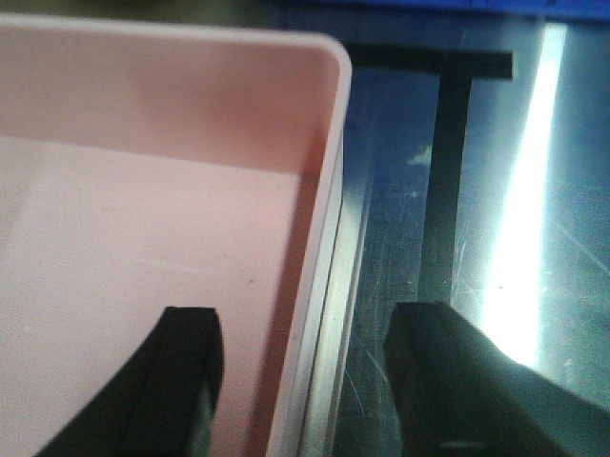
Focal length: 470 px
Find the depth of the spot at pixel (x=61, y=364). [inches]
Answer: Roughly 9.9 inches from the viewpoint.
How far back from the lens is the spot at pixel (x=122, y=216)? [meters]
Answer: Roughly 0.276 meters.
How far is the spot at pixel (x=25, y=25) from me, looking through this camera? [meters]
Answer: Close to 0.199 meters.
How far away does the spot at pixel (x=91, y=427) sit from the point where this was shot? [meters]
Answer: About 0.070 meters from the camera.
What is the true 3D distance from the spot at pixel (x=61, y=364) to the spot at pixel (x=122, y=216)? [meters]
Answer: approx 0.085 meters
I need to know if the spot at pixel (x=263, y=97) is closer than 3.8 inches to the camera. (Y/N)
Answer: N
